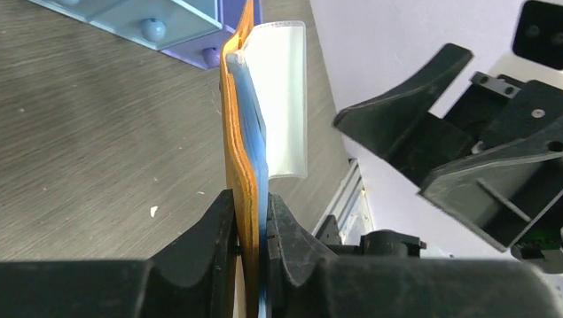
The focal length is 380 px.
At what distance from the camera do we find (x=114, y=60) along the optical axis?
30.2cm

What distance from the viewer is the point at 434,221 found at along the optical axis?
829 millimetres

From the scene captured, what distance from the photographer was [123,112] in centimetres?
30.6

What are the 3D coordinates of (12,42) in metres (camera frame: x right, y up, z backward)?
(-0.173, 0.075, -0.231)

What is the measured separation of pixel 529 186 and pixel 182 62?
0.305 m

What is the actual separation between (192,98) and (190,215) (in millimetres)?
118

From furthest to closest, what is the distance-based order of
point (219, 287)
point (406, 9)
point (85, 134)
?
point (406, 9), point (85, 134), point (219, 287)

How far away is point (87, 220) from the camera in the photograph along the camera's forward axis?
26.7 centimetres

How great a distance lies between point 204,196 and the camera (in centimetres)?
38.7

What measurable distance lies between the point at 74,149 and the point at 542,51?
1.080 ft

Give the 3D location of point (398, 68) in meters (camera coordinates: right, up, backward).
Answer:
(0.214, 0.167, -0.716)

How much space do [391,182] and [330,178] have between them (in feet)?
0.640

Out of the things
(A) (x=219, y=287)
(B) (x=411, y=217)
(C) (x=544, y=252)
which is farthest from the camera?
(B) (x=411, y=217)

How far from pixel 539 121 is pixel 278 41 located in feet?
0.562

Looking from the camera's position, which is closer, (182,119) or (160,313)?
(160,313)

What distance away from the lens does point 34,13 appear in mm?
245

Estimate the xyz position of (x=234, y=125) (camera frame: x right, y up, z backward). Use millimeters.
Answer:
(-16, 11, -125)

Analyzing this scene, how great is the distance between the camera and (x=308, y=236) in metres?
0.095

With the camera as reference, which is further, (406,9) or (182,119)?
(406,9)

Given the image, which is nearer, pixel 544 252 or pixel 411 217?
pixel 544 252

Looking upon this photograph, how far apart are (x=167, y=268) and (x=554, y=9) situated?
11.36 inches

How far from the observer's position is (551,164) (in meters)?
0.221

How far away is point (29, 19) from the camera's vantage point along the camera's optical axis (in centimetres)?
24.2
